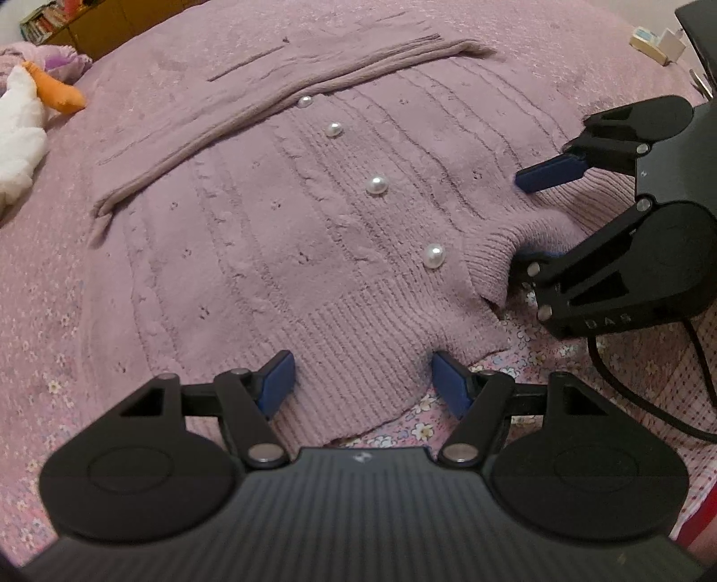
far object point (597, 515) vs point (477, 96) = point (477, 96)
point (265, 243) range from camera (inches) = 7.4
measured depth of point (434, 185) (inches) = 7.9
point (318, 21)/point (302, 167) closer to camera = point (302, 167)
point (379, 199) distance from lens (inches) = 7.8
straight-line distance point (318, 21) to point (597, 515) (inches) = 24.4
